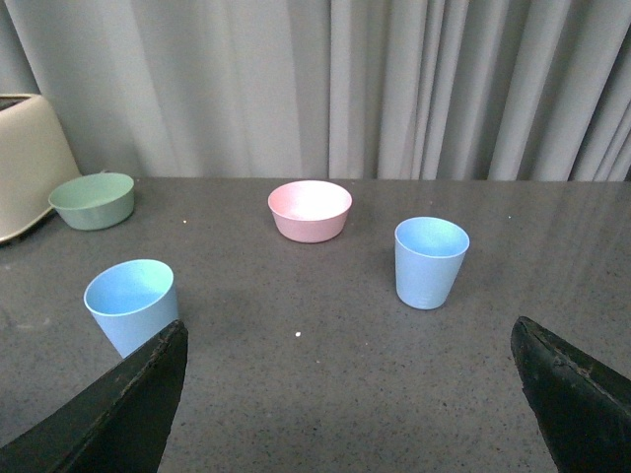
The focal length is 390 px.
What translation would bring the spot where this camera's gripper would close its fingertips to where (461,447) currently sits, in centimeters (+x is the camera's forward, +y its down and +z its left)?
(20.9, 14.2, -10.8)

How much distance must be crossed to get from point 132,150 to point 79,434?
780 mm

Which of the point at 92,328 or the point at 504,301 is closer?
the point at 92,328

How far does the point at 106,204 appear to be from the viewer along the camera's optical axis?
0.577m

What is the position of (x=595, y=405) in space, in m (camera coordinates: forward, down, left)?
(0.073, 0.031, -0.053)

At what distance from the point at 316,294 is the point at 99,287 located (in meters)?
0.227

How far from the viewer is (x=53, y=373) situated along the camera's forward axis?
0.370 meters

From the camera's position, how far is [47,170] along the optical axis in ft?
2.051

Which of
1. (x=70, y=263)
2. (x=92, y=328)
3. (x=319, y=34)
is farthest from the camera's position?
(x=319, y=34)

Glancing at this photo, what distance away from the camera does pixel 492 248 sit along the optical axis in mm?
542

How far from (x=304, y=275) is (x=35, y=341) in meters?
0.297

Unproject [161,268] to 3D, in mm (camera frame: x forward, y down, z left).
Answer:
(383, 27, 151)

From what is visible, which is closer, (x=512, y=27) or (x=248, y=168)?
(x=512, y=27)

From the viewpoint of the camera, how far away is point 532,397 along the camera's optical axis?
9.1cm

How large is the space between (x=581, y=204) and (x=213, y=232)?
0.599 m

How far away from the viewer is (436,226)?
44.5cm

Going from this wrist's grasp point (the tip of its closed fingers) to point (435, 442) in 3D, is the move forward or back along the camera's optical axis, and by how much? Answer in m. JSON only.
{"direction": "forward", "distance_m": 0.213}

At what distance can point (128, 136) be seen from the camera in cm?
73.2

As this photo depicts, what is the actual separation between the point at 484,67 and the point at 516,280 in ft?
1.134

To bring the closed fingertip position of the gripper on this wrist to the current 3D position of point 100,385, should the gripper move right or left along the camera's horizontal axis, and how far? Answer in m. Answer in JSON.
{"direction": "left", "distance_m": 0.048}

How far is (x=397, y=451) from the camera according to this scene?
307 mm

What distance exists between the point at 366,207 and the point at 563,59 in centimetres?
38.2

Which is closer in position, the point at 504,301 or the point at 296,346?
the point at 296,346

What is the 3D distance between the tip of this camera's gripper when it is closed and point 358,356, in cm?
30.2

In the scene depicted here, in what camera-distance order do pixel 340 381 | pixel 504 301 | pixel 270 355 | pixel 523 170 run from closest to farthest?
1. pixel 340 381
2. pixel 270 355
3. pixel 504 301
4. pixel 523 170

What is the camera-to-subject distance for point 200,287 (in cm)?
47.4

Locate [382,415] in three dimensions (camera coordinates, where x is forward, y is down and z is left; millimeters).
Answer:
(333, 148, -56)
